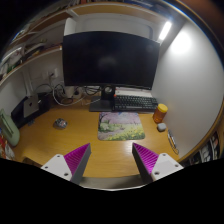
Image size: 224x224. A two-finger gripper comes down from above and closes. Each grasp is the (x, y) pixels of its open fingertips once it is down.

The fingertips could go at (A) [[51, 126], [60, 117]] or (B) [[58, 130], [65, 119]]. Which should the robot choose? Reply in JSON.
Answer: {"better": "B", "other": "slips"}

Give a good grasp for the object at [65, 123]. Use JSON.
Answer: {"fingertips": [[57, 129], [64, 119]]}

